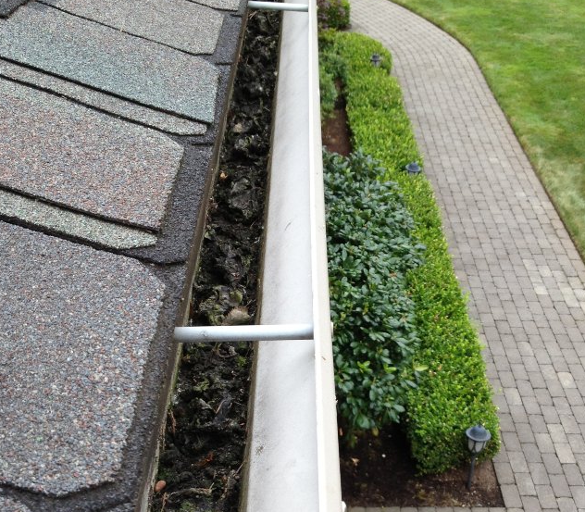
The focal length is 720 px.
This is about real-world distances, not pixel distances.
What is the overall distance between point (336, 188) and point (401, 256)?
4.28 ft

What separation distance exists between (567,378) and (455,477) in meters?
2.05

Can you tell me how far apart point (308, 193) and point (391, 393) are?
4.32 m

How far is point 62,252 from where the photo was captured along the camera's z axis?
77.6 inches

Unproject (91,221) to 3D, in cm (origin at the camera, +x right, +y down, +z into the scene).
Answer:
(-59, -10, 211)

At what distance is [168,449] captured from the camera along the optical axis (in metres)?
2.11

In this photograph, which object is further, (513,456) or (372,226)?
(372,226)

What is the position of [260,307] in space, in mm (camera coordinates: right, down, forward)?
(-111, 180, 2510)

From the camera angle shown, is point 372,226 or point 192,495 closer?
point 192,495

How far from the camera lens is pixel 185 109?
110 inches

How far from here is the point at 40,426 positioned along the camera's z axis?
1.52 metres

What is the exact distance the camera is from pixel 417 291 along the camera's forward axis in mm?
7999

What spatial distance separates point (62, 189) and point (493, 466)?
237 inches

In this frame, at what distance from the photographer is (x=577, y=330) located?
8.73m

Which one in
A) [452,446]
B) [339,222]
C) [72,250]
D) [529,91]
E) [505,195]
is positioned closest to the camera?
[72,250]

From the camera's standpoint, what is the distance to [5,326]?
1703mm

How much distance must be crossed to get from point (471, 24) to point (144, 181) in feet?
54.2

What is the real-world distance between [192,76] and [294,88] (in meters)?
0.75

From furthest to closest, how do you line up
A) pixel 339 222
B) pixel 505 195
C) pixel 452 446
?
pixel 505 195, pixel 339 222, pixel 452 446

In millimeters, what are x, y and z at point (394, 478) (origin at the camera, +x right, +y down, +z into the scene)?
(974, 2113, 6887)

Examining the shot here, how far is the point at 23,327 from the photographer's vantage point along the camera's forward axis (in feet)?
5.62

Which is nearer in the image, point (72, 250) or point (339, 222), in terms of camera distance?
point (72, 250)

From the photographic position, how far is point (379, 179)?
9696mm
